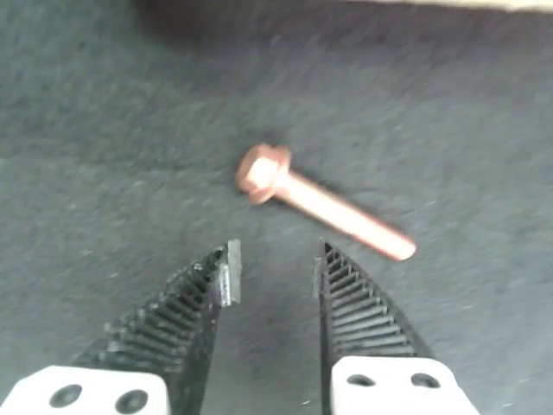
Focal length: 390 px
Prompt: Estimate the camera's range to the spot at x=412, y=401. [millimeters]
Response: ~73 mm

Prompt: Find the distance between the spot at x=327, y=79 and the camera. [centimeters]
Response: ~13.3 cm

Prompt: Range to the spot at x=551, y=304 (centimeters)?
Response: ~17.2 cm

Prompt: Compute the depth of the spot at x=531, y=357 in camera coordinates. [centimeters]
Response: ~18.4 cm

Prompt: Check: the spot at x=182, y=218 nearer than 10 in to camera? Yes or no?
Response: yes

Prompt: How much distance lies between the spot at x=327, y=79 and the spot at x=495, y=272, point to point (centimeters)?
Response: ~10.8 cm

